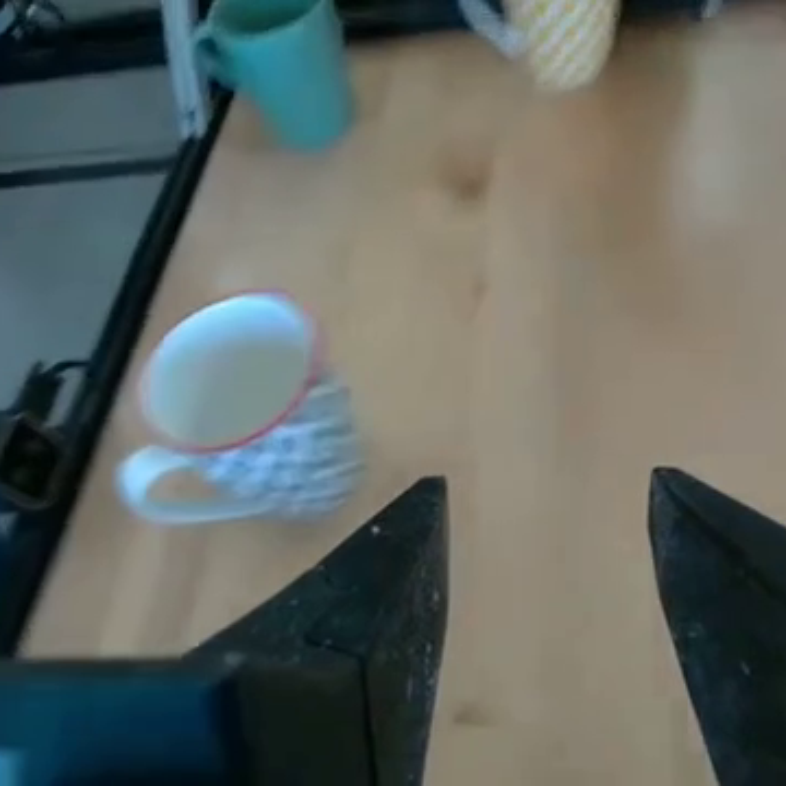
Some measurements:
<question>Could the gripper sweep through the whole left half of the photo and hit the patterned mug at (247, 407)?</question>
<answer>yes</answer>
<question>If the patterned mug at (247, 407) were pushed directly toward the centre of the photo, which way would it move in the image, right or left?</question>
<answer>right</answer>
